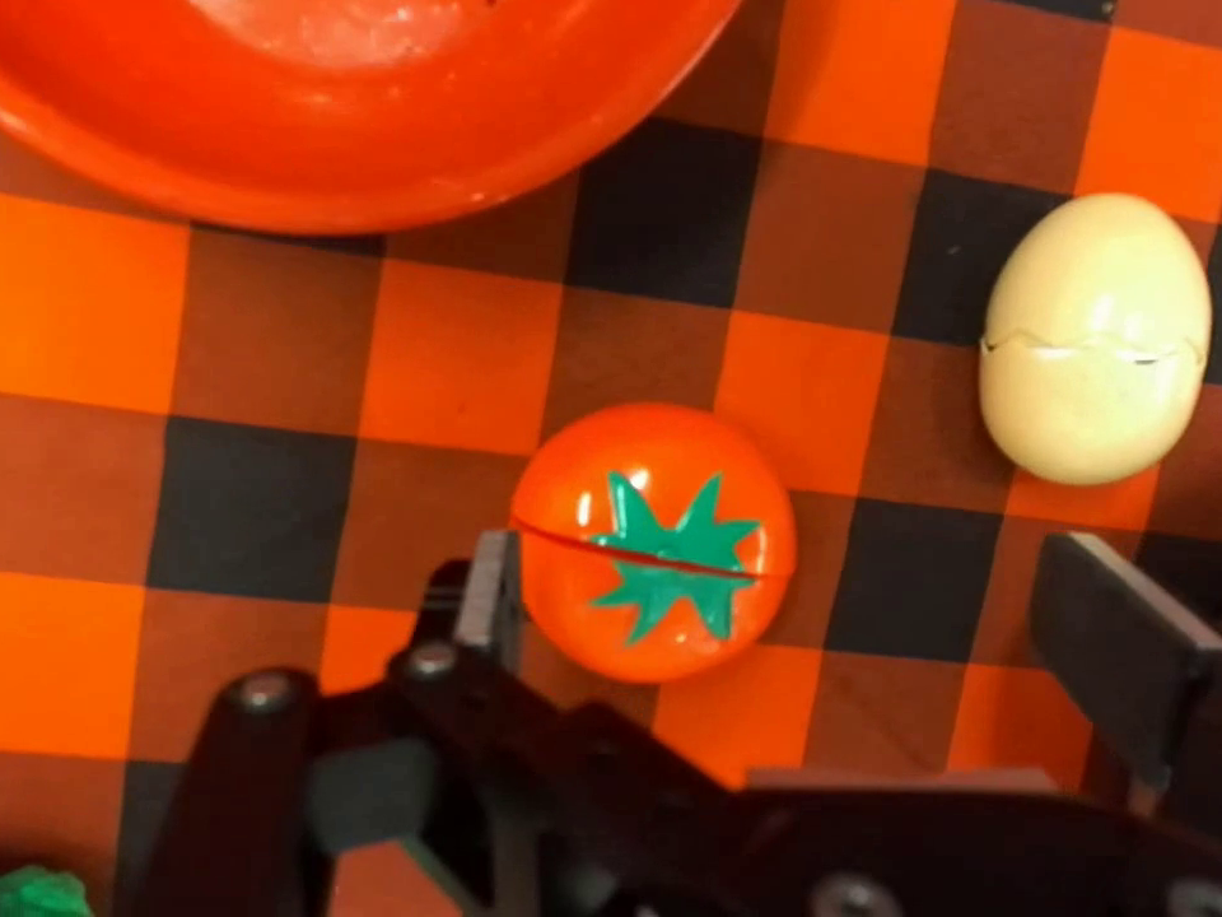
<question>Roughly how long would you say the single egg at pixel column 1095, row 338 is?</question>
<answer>close to 6.3 cm</answer>
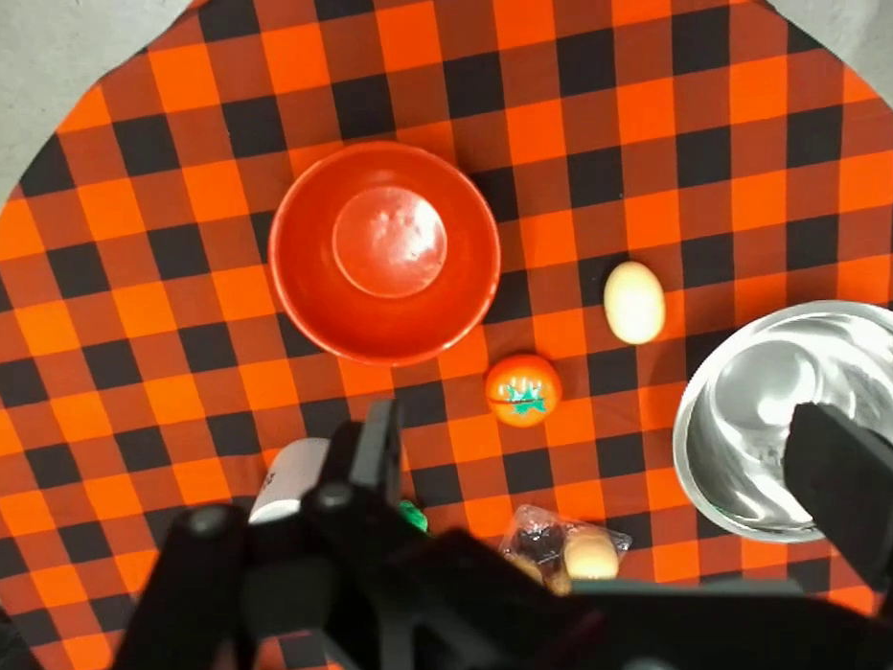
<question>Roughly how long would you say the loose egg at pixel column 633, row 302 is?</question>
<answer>close to 6.4 cm</answer>
